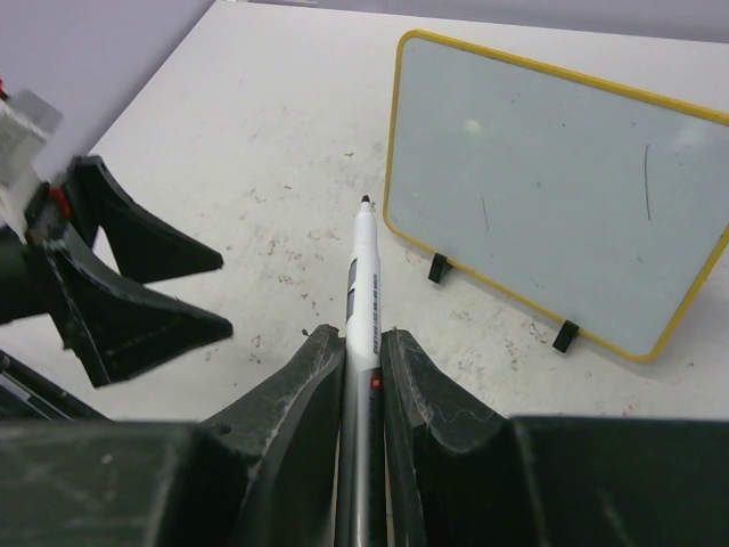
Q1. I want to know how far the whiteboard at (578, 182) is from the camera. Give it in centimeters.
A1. Approximately 39 centimeters.

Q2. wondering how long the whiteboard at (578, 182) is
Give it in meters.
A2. Estimated 0.29 meters.

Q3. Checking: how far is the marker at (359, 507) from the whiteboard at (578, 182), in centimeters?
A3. 35 centimeters or so.

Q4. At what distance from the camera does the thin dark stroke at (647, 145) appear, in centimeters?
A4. Depth: 34 centimeters.

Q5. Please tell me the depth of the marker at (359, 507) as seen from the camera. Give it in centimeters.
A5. Somewhere near 9 centimeters.

